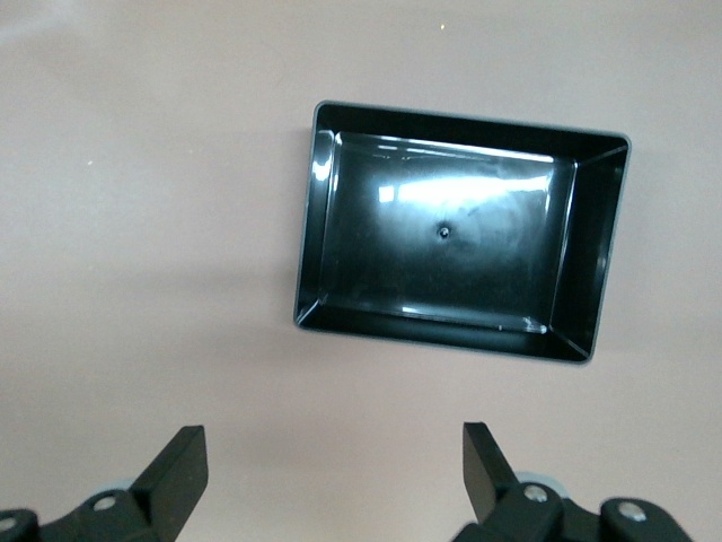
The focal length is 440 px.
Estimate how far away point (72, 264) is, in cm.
57.9
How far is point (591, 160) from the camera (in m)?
0.503
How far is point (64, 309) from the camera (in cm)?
58.8
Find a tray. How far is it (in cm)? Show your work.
Position in the image: (457, 232)
Opposite edges: (305, 215), (609, 249)
Span in pixels = √((609 - 305)² + (249 - 215)²) = 306 px
True span ≈ 34.1 cm
Distance = focal length × true span / span in pixels = 440 × 34.1 / 306 = 49.0 cm
